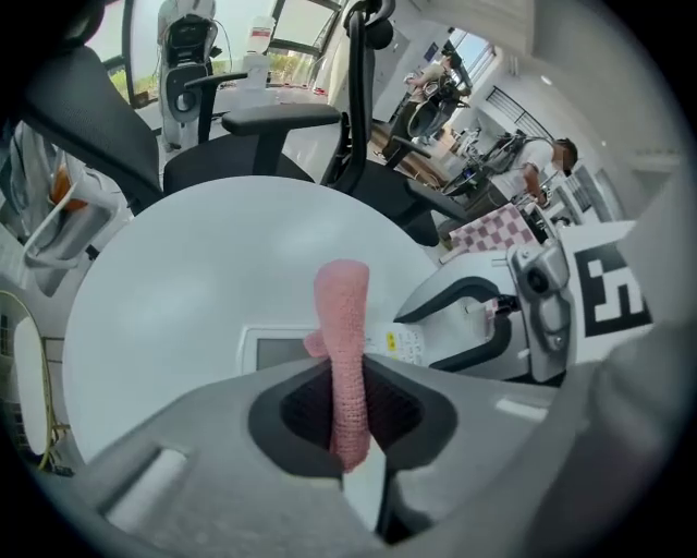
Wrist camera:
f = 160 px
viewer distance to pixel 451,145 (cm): 317.2
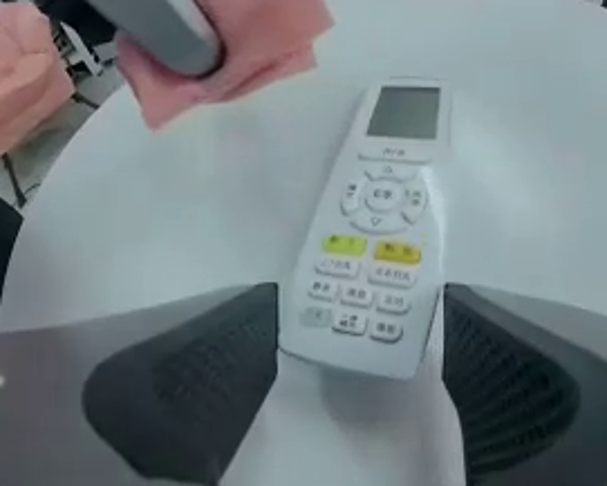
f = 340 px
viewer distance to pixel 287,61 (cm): 13.6
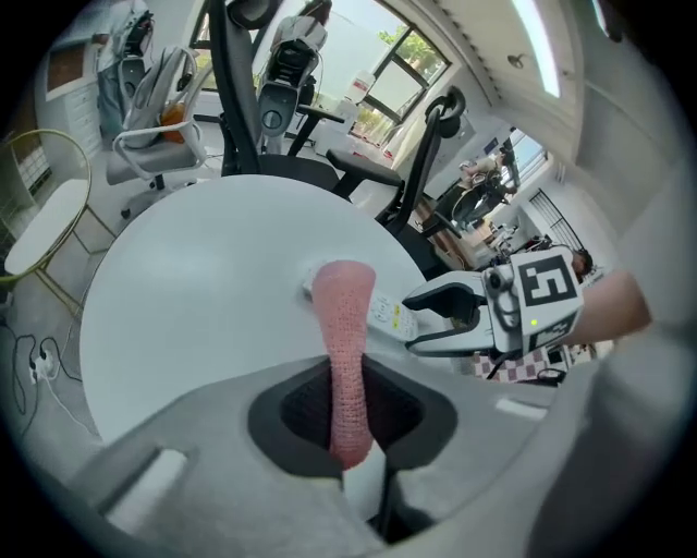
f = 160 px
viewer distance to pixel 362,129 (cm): 224.3
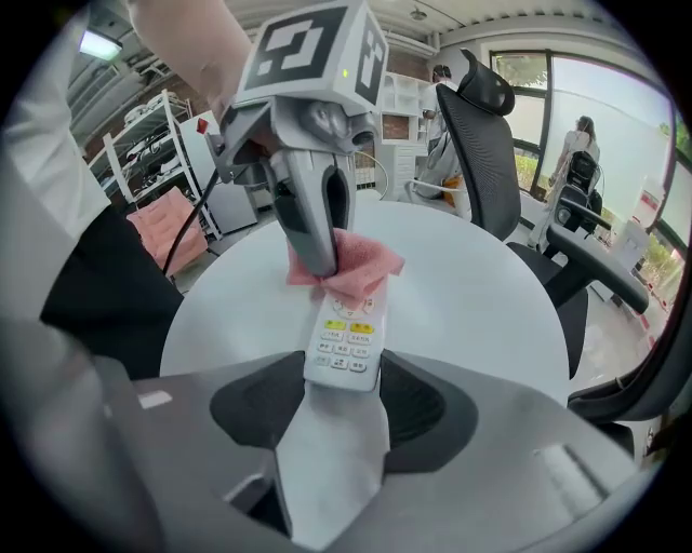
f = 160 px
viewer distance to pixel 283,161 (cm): 8.0
